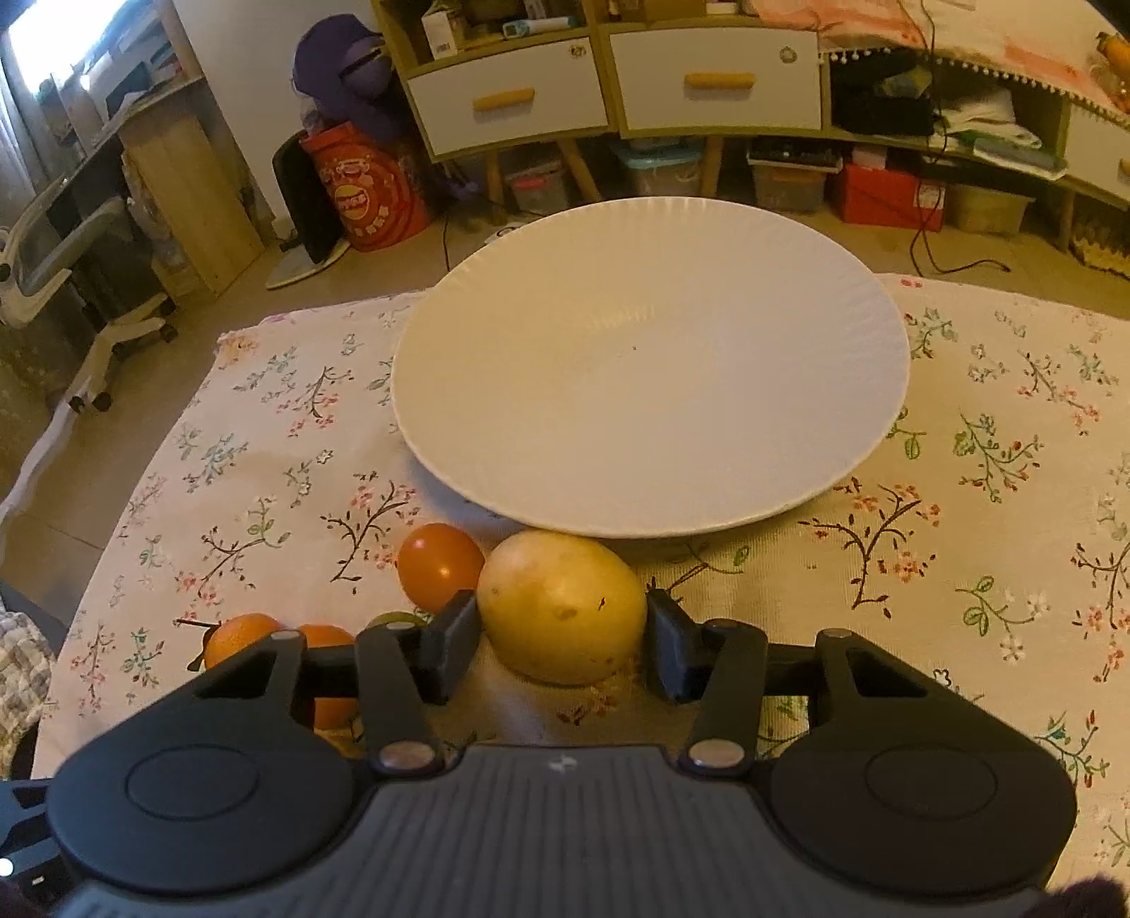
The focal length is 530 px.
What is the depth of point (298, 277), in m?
1.174
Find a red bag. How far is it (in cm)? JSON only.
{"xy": [368, 188], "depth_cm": 102.0}
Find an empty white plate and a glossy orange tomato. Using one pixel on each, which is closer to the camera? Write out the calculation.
Empty white plate: pixel (650, 396), depth: about 21.9 cm
Glossy orange tomato: pixel (440, 576), depth: about 17.0 cm
Comparison: 17.0 < 21.9
Closer to the camera: glossy orange tomato
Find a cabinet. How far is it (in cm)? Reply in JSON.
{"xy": [615, 85], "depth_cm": 72.7}
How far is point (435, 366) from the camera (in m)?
0.215
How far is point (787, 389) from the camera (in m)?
0.190
